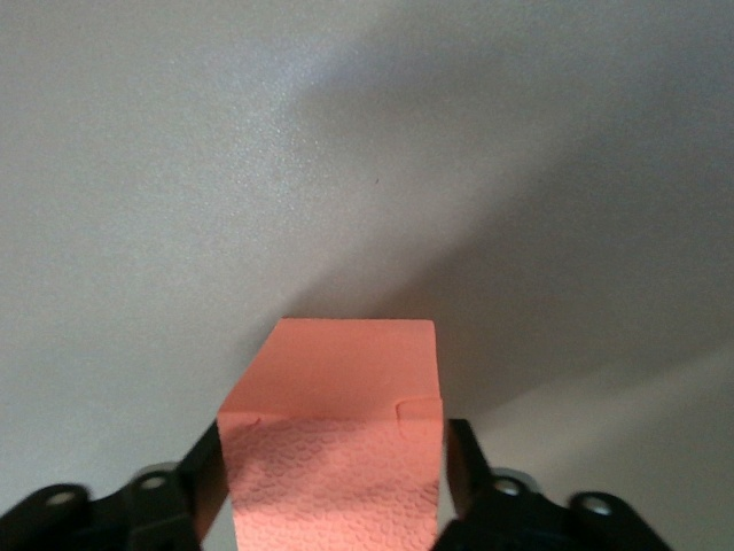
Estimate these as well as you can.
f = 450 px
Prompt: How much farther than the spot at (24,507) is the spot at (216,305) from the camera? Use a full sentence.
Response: The spot at (216,305) is farther from the camera than the spot at (24,507) by 3.0 inches.

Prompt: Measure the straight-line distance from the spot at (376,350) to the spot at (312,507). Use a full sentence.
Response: The distance separating the spot at (376,350) and the spot at (312,507) is roughly 2.0 inches.

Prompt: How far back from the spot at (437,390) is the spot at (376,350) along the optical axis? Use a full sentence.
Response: The spot at (376,350) is farther from the camera than the spot at (437,390) by 0.8 inches.

